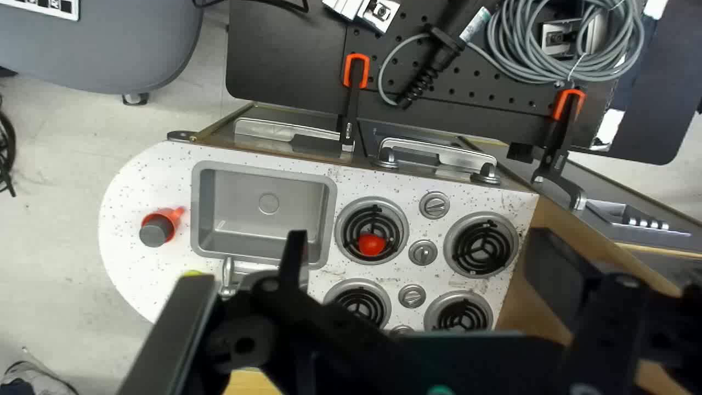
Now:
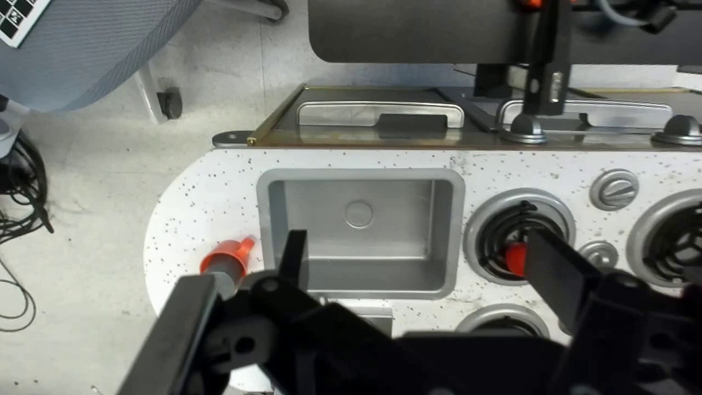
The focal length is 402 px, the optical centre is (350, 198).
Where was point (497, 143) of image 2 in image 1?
[367, 165]
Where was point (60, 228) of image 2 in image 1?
[21, 194]
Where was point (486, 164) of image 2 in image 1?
[352, 176]
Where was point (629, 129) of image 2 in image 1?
[465, 168]
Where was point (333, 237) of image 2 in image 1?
[248, 218]
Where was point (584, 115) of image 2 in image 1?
[437, 155]
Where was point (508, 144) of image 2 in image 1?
[372, 166]
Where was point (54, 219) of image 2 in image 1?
[17, 186]
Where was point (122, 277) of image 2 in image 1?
[70, 246]
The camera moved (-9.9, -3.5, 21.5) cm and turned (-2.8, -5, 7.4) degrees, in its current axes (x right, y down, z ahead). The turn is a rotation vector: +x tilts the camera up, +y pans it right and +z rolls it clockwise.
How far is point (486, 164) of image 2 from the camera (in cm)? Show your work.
Match in image 1: (352, 176)
Lens distortion: small
Without the rotation = (352, 176) rotated by (2.8, 5, -7.4) degrees = (383, 154)
Parallax in x = 383 - 486 = -103 px
Pixels from centre = 383 - 350 = 33 px
Depth = (focal length * move right - pixels from centre * move ahead) / parallax = (402 * (-9.9) - 33 * 21.5) / (-103) = (-3979.8 - 709.5) / (-103) = -4689.3 / (-103) = 45.5 cm
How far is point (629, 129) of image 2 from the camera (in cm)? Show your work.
Match in image 1: (465, 168)
Lens distortion: small
Without the rotation = (465, 168) rotated by (2.8, 5, -7.4) degrees = (498, 130)
Parallax in x = 498 - 629 = -131 px
Pixels from centre = 498 - 350 = 148 px
Depth = (focal length * move right - pixels from centre * move ahead) / parallax = (402 * (-9.9) - 148 * 21.5) / (-131) = (-3979.8 - 3182) / (-131) = -7161.8 / (-131) = 54.7 cm
